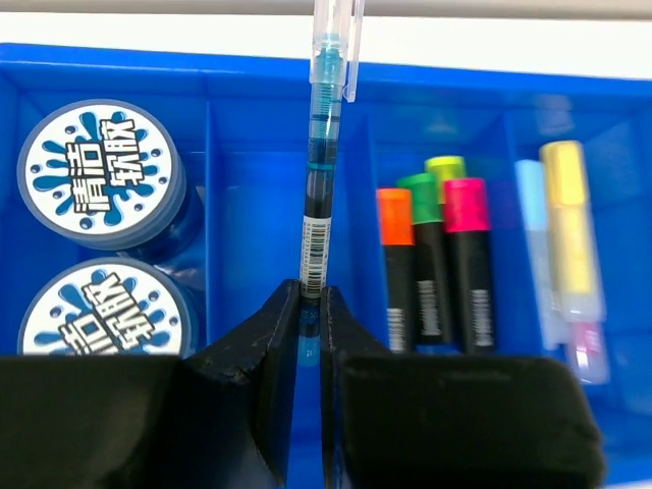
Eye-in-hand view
The distance of the blue tray at (255,92) from the round discs at (92,173) is about 8cm.
Subtracting the depth of the round discs at (92,173) from that of the highlighters at (434,256) gives 7cm.
Relative to the camera, point (436,225) is deeper than point (203,85) by 6cm.
distance from the highlighters at (434,256) to point (436,225) is roughly 2cm
